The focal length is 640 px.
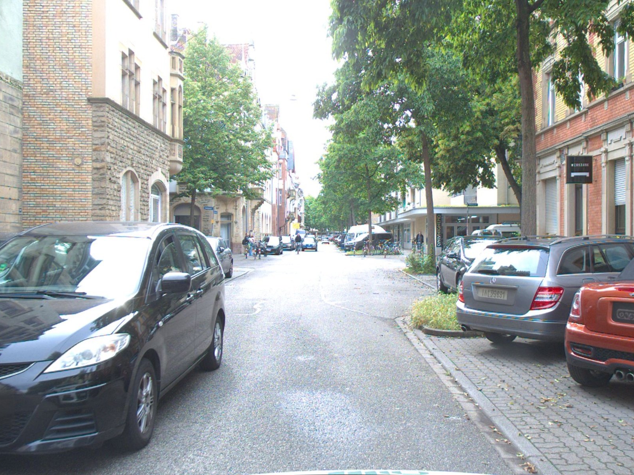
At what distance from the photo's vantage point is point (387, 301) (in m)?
14.5

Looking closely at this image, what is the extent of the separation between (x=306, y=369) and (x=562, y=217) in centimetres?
1688

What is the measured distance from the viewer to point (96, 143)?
66.1ft

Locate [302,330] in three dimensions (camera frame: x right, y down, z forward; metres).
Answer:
(-0.23, 1.41, 10.19)

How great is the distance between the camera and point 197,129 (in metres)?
38.7

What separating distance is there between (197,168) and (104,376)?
35483 mm

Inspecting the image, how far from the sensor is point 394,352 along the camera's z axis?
328 inches

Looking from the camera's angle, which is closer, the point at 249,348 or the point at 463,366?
the point at 463,366

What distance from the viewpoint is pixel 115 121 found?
20954 mm

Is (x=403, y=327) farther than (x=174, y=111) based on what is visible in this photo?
No

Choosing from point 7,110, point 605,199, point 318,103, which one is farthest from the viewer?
point 318,103

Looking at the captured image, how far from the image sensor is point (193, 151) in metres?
39.2

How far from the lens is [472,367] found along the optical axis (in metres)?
7.34

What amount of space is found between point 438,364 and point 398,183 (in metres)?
44.0

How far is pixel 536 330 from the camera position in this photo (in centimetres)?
737

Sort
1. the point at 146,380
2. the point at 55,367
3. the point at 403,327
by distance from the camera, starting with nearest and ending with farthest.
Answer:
the point at 55,367 → the point at 146,380 → the point at 403,327

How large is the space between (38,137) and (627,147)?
1726 cm

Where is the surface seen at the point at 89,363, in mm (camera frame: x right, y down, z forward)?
(-1526, 809, 4376)

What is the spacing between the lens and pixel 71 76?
20.2 meters

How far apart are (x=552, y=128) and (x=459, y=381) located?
1815 centimetres

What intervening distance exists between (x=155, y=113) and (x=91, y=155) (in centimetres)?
633

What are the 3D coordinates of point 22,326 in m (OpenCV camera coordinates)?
(-1.92, 0.56, 4.28)
